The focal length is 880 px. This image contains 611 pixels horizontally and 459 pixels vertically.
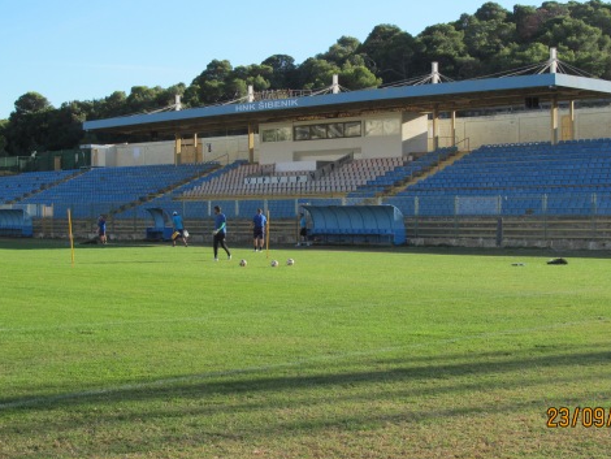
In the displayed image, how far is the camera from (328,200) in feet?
135

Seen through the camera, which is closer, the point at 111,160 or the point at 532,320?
the point at 532,320

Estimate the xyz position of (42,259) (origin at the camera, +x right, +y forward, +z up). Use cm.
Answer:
(-859, 2906, -97)

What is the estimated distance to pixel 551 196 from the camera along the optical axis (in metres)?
34.6

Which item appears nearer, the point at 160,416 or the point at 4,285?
the point at 160,416

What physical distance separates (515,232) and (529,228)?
612mm

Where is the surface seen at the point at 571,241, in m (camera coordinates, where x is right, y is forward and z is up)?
(9.84, 32.54, -0.43)

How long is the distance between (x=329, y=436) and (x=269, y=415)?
0.76 metres

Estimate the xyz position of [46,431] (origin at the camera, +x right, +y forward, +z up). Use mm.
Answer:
(-1926, 6648, -1496)

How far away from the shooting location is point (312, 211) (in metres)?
39.9

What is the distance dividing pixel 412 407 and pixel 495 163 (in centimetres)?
3723

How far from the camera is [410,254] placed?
31.4m

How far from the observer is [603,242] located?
31.4m

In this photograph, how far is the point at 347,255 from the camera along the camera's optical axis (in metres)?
30.8

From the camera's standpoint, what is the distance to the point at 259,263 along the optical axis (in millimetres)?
26365

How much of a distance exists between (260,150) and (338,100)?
31.5 feet

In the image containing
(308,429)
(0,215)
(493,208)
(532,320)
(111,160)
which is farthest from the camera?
(111,160)

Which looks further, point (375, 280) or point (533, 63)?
point (533, 63)

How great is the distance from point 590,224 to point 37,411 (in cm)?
2849

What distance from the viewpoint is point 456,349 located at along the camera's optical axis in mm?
9739

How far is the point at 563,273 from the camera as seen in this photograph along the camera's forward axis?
2074 cm

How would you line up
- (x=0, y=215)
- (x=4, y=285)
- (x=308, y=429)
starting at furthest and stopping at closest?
(x=0, y=215), (x=4, y=285), (x=308, y=429)

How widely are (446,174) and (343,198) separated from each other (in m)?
5.61
